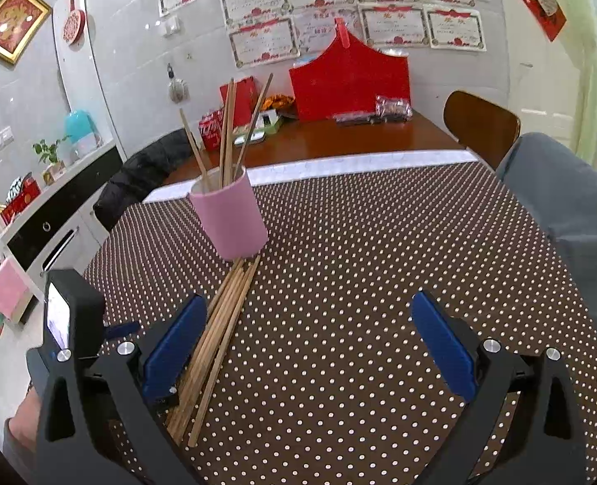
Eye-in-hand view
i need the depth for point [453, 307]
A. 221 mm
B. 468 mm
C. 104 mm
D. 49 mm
A. 221 mm
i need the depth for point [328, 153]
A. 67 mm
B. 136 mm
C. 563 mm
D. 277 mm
C. 563 mm
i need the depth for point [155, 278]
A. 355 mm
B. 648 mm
A. 355 mm
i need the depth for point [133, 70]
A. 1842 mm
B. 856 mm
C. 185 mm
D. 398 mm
B. 856 mm
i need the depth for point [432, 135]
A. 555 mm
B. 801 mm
A. 555 mm
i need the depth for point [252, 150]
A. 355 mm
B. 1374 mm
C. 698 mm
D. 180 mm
C. 698 mm
